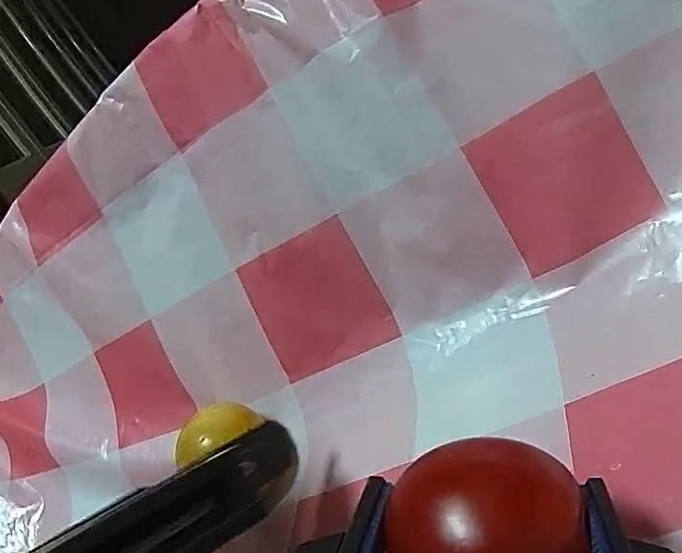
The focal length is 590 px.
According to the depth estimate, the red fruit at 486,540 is 9 cm from the camera.
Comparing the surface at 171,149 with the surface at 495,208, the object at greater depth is the surface at 171,149.
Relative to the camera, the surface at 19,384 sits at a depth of 33 cm.
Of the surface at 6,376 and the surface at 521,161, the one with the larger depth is the surface at 6,376.
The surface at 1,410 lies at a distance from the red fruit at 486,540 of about 35 cm.
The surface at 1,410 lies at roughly 34 cm from the camera.
